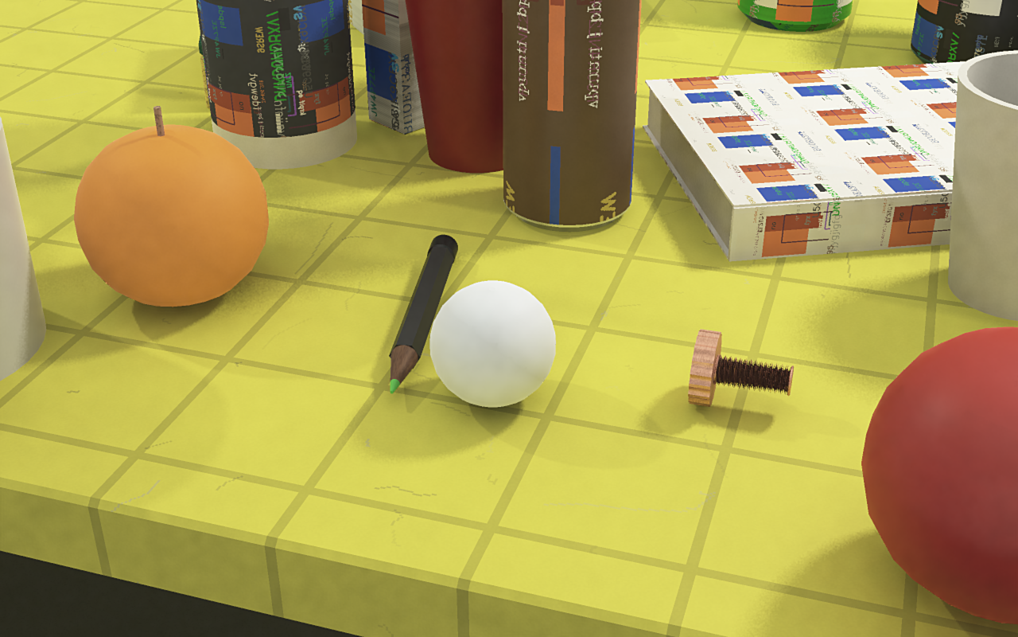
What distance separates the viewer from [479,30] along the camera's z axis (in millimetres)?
525

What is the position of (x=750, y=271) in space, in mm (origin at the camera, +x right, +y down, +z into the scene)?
(92, -18, 487)

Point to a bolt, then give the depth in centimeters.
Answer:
(729, 371), 40.2 centimeters

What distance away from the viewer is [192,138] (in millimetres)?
444

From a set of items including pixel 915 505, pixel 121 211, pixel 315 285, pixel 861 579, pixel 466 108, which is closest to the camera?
pixel 915 505

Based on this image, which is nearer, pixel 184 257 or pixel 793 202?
pixel 184 257

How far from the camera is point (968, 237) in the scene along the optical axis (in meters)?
0.452

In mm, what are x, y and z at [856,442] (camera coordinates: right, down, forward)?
(107, 38, 393)

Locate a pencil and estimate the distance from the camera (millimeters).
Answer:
(421, 309), 443 millimeters

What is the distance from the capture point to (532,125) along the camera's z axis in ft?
1.619

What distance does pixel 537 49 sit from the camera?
477 mm

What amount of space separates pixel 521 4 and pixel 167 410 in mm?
195

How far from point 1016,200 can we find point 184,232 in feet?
0.915

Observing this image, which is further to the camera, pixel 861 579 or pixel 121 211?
pixel 121 211

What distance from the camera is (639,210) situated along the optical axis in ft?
1.748

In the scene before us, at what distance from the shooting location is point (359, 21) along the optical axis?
73.0 centimetres

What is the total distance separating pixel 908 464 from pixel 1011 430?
0.083 ft

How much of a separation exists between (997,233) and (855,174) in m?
0.078

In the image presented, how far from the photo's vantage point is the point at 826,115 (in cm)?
56.0
